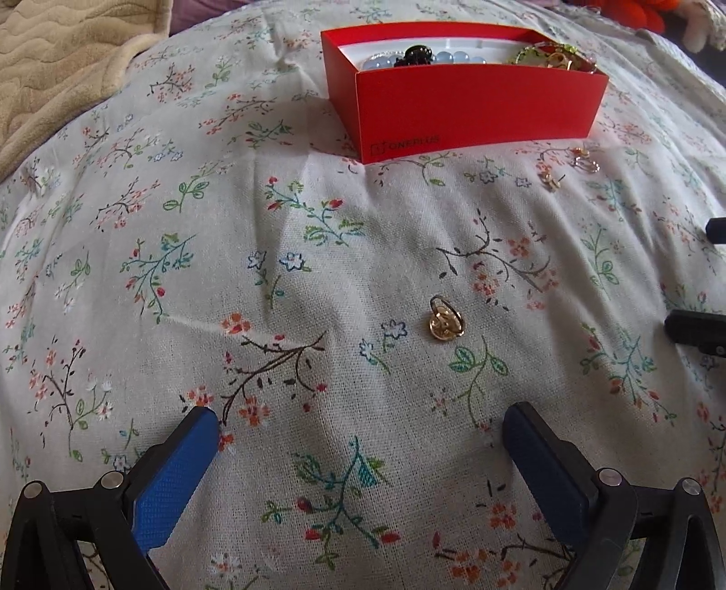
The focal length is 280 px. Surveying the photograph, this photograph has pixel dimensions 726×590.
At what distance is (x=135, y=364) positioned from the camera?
0.375 feet

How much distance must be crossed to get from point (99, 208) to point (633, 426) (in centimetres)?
32.2

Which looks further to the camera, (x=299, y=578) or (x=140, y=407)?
(x=140, y=407)

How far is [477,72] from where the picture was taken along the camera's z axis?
135mm

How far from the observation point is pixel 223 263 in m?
0.135

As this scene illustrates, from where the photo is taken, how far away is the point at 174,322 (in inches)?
4.85

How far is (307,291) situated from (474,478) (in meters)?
0.089

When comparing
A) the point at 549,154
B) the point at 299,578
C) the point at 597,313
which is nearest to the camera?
the point at 299,578

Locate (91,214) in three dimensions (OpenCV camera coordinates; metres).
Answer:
(-0.194, -0.064, 0.171)

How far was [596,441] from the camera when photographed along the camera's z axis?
90mm

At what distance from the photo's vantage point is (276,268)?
13.1 centimetres

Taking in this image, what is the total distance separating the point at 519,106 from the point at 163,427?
0.793 feet

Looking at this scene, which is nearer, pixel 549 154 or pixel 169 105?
pixel 549 154

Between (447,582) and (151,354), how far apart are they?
0.137m

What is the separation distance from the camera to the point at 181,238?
0.144 metres

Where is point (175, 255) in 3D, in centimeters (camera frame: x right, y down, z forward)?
(-9.0, -2.3, 14.0)

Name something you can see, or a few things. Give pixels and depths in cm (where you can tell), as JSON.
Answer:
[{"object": "bedspread", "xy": [226, 272], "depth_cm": 13.2}, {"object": "box", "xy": [477, 108], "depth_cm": 15.5}, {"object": "ring", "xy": [445, 318]}]

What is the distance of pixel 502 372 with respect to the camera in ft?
0.360
